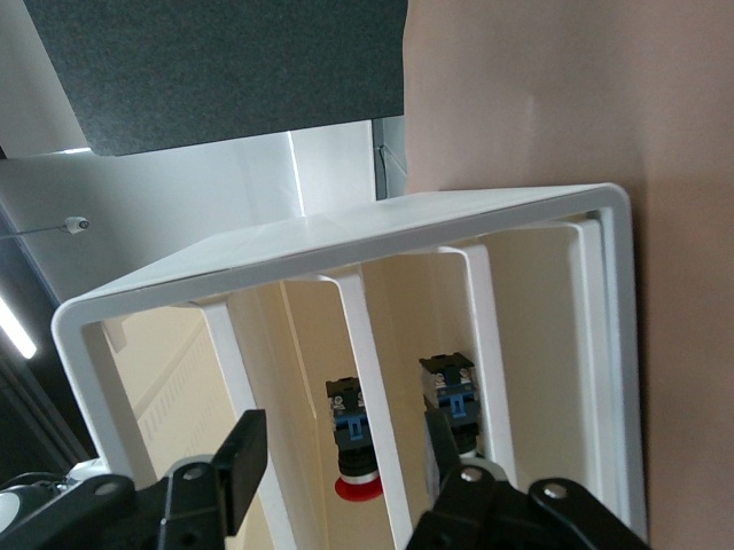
Compare the depth of the spot at pixel [221, 324] and the red-capped button at [359, 487]; which is closer to the camera? -> the spot at pixel [221, 324]
Compare the depth of the spot at pixel [595, 24] and the spot at pixel [509, 350]; which is closer to the camera? -> the spot at pixel [595, 24]
Compare the depth of the spot at pixel [453, 337] and the spot at pixel [489, 300]; which is closer to the camera? -> the spot at pixel [489, 300]
